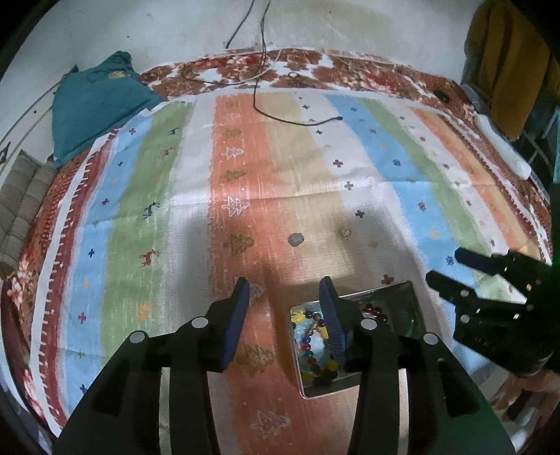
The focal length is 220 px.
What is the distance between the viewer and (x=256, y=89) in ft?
1.772

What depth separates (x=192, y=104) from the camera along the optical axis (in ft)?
1.582

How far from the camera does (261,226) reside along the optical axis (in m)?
0.302

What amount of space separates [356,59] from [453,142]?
0.545m

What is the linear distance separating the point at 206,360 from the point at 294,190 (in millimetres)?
302

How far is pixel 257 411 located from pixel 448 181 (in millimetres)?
571

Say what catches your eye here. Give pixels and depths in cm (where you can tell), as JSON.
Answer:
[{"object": "teal cushion", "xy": [95, 105]}, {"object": "black cable", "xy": [307, 125]}, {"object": "striped cloth", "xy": [245, 182], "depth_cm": 34.2}]

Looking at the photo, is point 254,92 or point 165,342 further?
point 254,92

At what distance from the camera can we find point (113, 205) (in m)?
0.306

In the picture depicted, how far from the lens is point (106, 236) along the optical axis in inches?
10.74

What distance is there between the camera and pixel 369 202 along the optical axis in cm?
33.6

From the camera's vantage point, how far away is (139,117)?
1.471 ft

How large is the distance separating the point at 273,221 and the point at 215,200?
9.6 centimetres

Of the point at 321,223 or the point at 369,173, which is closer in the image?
the point at 321,223

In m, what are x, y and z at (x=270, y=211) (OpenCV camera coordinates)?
(-0.020, -0.029, 0.317)

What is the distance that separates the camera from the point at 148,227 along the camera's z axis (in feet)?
0.938

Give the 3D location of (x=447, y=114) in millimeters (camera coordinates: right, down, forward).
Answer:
(742, -526, 652)

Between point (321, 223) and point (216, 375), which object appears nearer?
point (216, 375)
